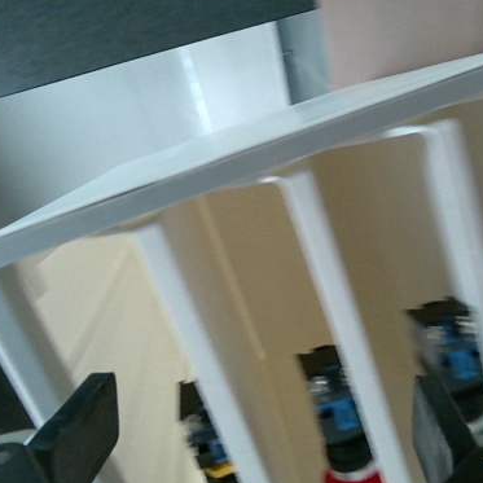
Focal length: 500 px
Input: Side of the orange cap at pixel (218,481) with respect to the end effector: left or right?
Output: left
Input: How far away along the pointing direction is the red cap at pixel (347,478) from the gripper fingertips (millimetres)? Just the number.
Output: 94
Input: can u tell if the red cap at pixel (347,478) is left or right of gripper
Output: right
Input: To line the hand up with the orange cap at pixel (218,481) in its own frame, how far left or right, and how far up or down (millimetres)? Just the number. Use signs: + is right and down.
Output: (-33, 96)
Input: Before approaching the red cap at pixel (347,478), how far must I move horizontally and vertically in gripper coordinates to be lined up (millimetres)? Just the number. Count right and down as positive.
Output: (37, 88)
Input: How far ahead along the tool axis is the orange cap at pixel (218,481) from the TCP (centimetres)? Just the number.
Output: 10.4
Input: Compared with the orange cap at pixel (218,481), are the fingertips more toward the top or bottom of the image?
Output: top
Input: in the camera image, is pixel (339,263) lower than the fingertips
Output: no
